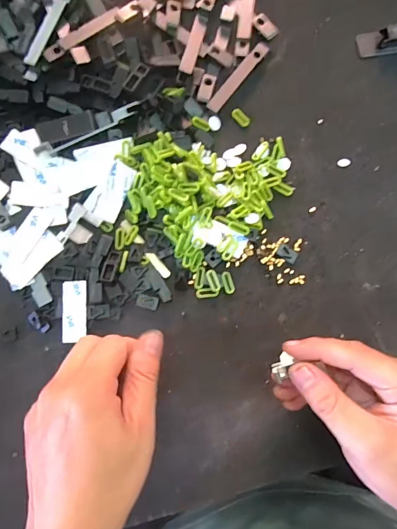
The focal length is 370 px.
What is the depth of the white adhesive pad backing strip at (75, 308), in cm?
31.0
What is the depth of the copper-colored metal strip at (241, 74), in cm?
34.2
